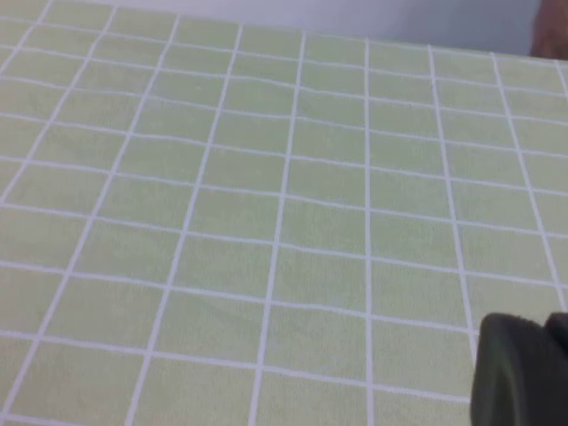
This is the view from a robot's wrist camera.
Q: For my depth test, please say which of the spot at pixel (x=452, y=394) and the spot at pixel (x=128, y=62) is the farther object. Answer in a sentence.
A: When the spot at pixel (x=452, y=394) and the spot at pixel (x=128, y=62) are compared by camera distance, the farther is the spot at pixel (x=128, y=62).
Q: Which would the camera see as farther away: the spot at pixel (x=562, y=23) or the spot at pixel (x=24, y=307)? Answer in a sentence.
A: Of the spot at pixel (x=562, y=23) and the spot at pixel (x=24, y=307), the more distant from the viewpoint is the spot at pixel (x=562, y=23).
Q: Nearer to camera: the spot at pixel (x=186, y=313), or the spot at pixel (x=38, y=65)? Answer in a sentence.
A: Out of the spot at pixel (x=186, y=313) and the spot at pixel (x=38, y=65), closest to the camera is the spot at pixel (x=186, y=313).
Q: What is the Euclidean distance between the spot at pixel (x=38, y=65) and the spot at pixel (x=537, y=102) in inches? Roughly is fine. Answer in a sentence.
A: The spot at pixel (x=38, y=65) and the spot at pixel (x=537, y=102) sit about 14 inches from each other.
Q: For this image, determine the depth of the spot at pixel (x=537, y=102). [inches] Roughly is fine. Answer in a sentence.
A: The distance from the camera to the spot at pixel (x=537, y=102) is 21 inches.
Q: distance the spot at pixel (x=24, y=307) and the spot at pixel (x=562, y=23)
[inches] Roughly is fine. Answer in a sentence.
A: The Euclidean distance from the spot at pixel (x=24, y=307) to the spot at pixel (x=562, y=23) measures 18 inches.
